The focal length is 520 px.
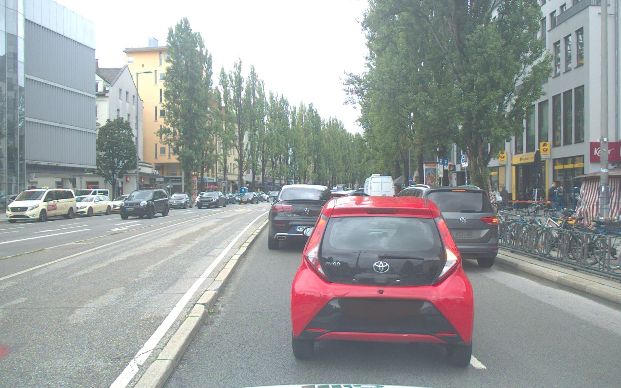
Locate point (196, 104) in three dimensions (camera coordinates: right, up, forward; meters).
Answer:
(-18.25, 12.56, 79.91)

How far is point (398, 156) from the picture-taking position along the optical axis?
5321 cm

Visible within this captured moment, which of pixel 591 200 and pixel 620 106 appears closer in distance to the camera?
pixel 591 200

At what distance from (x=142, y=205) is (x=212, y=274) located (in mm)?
23004

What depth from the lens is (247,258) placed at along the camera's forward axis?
450 inches

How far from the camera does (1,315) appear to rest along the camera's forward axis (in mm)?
5988

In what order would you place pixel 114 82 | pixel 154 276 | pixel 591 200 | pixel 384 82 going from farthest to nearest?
pixel 114 82, pixel 384 82, pixel 591 200, pixel 154 276

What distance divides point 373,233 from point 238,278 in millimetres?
3927

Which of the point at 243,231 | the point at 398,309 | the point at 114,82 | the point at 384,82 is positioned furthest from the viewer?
the point at 114,82

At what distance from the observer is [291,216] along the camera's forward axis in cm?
1240

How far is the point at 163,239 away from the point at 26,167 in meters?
34.5

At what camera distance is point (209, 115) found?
7876 centimetres

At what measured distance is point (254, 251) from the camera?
1279cm

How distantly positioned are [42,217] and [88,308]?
1072 inches

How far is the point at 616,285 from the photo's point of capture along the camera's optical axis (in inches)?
317

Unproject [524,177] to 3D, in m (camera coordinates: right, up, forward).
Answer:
(17.07, 1.08, 42.67)

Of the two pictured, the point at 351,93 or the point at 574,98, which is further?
the point at 574,98

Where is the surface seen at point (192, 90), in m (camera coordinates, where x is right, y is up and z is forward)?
(-17.83, 13.89, 75.98)

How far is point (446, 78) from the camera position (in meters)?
31.6

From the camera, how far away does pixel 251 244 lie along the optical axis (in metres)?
13.6

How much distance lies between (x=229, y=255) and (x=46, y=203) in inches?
938

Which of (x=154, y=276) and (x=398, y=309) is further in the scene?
(x=154, y=276)

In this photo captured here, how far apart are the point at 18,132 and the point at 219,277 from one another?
40489mm
